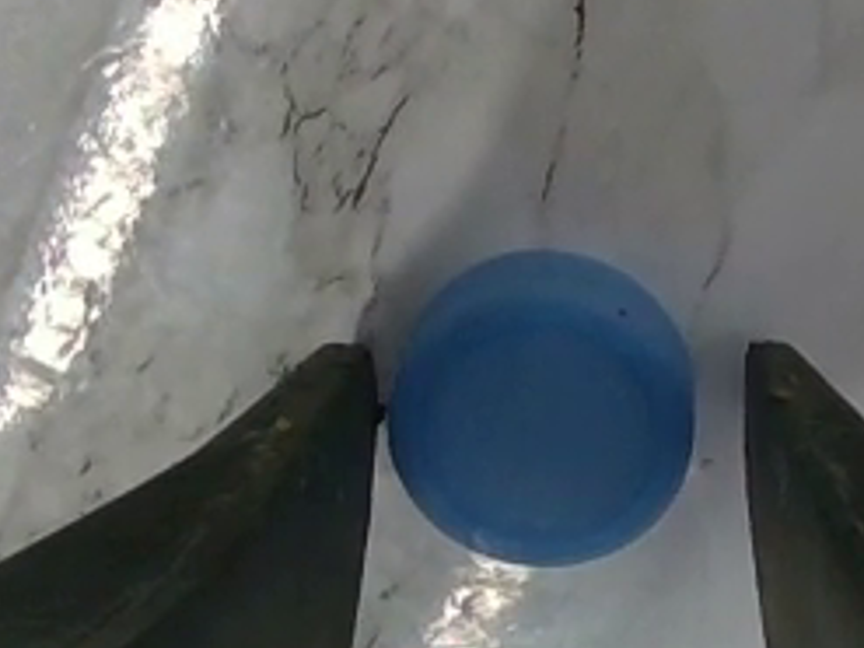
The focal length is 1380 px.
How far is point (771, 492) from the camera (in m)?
0.117
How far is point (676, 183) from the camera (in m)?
0.146
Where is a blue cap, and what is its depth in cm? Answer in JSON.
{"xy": [543, 397], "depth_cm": 14.0}
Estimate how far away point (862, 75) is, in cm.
14.2
